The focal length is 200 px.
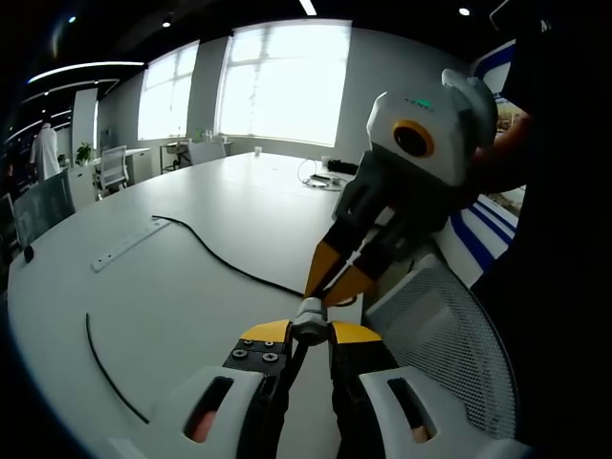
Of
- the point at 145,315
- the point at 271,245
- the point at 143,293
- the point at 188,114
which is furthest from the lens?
the point at 188,114

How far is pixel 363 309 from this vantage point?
36.3 centimetres

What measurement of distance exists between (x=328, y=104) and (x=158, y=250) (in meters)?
2.41

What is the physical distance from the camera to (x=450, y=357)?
0.16 m

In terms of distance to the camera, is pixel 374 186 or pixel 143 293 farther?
pixel 143 293

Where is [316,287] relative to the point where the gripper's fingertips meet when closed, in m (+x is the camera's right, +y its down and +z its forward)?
(0.002, -0.015, 0.040)

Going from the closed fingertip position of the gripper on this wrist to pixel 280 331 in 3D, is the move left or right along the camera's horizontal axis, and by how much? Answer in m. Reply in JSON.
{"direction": "left", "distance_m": 0.018}

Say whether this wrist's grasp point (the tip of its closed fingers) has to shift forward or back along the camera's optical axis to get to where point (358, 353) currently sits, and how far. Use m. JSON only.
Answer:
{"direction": "back", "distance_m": 0.040}

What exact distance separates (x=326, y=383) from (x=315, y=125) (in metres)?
2.55

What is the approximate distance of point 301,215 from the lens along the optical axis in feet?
2.27

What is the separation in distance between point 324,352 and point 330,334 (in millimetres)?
208

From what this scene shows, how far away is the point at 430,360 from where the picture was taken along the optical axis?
0.591ft

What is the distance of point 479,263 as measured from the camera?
126.0 centimetres

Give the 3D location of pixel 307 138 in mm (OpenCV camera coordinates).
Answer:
(-27, -1186, 2364)

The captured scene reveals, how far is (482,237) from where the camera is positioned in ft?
4.19

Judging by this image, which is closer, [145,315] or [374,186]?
[374,186]

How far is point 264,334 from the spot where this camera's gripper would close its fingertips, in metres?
0.04

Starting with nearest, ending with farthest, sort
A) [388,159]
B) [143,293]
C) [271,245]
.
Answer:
[388,159] → [143,293] → [271,245]

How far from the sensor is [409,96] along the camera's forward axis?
86 millimetres

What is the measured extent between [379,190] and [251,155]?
6.222ft

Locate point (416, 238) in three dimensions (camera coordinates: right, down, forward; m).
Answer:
(0.079, 0.005, 0.136)

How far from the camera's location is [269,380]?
60mm

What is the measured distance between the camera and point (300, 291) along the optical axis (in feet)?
1.24

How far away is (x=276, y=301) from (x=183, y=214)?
46.2 cm

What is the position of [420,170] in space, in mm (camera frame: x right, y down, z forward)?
(74, -41, 117)

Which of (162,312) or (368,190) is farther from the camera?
(162,312)

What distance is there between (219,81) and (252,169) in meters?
2.23
